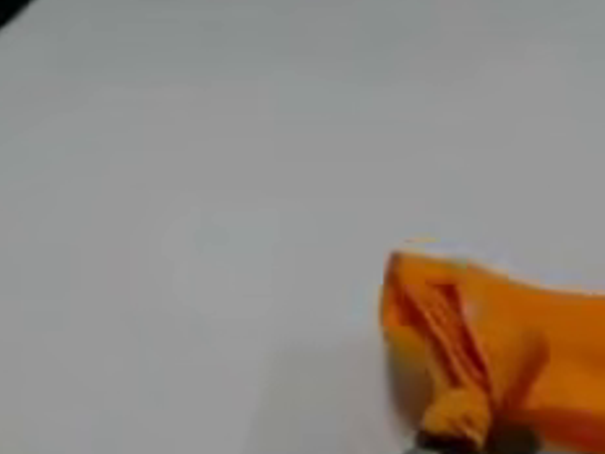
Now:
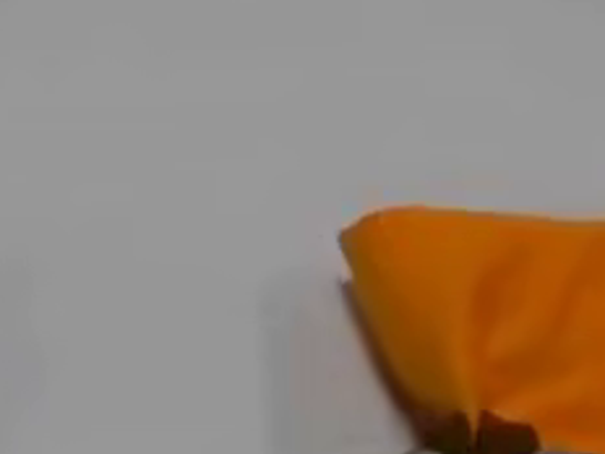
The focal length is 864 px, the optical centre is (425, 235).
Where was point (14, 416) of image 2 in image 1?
[68, 437]
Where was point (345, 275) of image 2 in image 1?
[380, 332]
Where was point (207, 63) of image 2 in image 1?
[294, 172]
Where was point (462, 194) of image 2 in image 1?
[506, 270]
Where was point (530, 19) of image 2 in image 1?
out of view
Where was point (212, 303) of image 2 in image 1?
[253, 357]
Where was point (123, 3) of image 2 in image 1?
[235, 130]
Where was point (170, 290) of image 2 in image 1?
[220, 346]
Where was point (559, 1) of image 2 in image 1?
out of view
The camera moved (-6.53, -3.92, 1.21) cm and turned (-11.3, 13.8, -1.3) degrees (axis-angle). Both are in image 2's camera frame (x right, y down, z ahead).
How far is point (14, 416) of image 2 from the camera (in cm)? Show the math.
In image 1: (68, 437)
Lens distortion: small
With the camera's turn undone = (68, 437) rotated by (11.3, -13.8, 1.3) degrees = (-197, 267)
Parallax in x = -197 - 14 = -211 px
Pixels from centre = -197 - 425 = -622 px
Depth = (focal length · move right - pixels from centre · move ahead) / parallax = (864 · (-6.53) - (-622) · 1.21) / (-211) = (-5641.92 - (-752.62)) / (-211) = -4889.3 / (-211) = 23.2 cm
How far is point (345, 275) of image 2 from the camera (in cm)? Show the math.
In image 1: (380, 332)
Lens distortion: small
With the camera's turn undone = (380, 332) rotated by (11.3, -13.8, 1.3) degrees = (164, 157)
Parallax in x = 164 - 345 = -181 px
Pixels from centre = 164 - 425 = -261 px
Depth = (focal length · move right - pixels from centre · move ahead) / parallax = (864 · (-6.53) - (-261) · 1.21) / (-181) = (-5641.92 - (-315.81)) / (-181) = -5326.11 / (-181) = 29.4 cm
